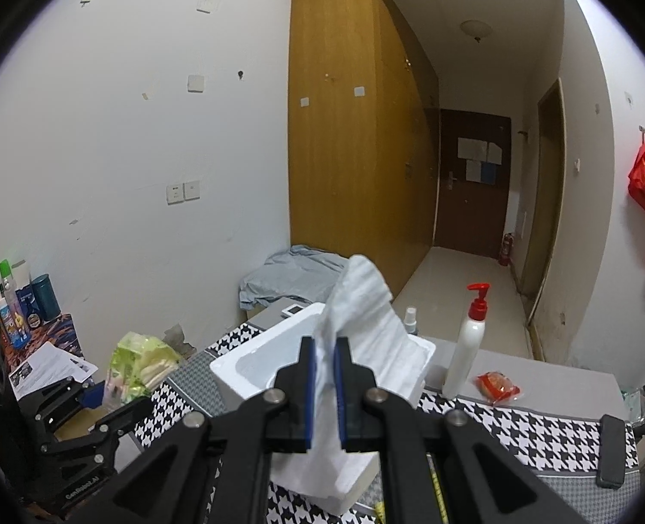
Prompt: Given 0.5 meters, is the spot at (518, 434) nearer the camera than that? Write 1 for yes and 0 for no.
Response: 1

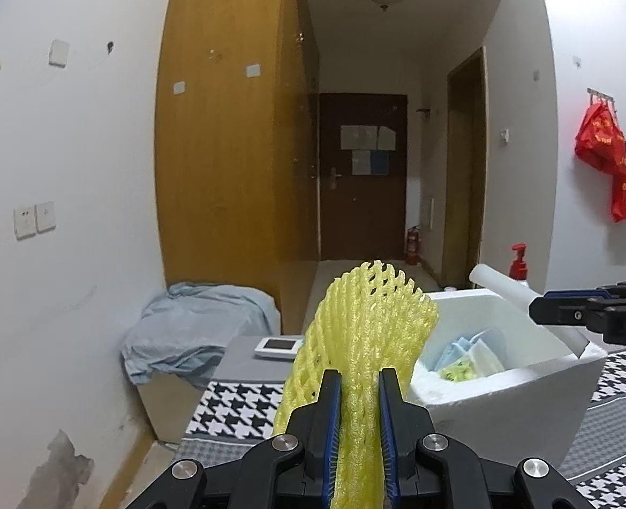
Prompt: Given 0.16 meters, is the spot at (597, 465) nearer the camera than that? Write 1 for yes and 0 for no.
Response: 0

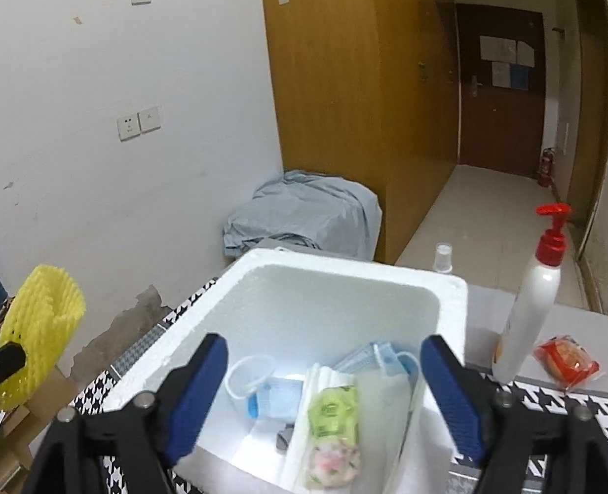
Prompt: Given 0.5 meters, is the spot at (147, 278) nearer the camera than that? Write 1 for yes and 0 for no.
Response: 0

